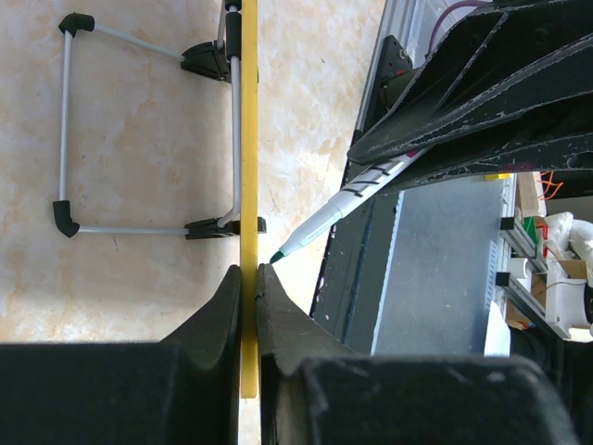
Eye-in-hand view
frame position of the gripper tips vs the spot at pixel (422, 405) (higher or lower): higher
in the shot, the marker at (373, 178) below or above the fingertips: above
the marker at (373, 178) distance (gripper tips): 66 mm
